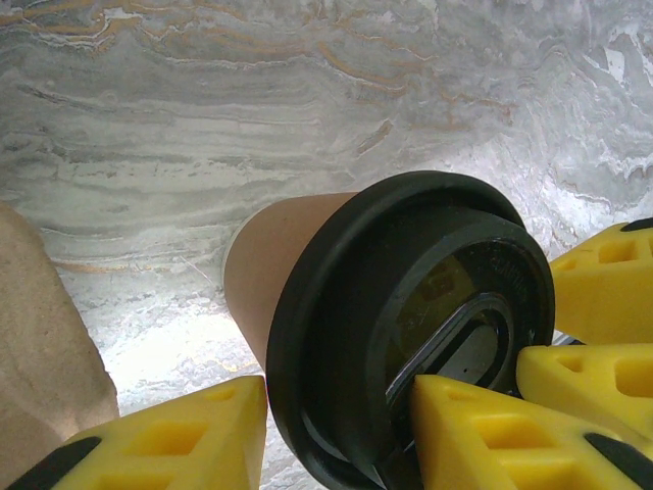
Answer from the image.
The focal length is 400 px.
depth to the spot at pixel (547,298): 11 cm
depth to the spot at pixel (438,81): 21 cm
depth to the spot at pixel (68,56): 13 cm
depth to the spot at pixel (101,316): 15 cm
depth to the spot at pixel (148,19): 14 cm
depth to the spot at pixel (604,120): 31 cm
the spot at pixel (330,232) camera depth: 9 cm
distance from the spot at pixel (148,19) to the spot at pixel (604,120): 32 cm
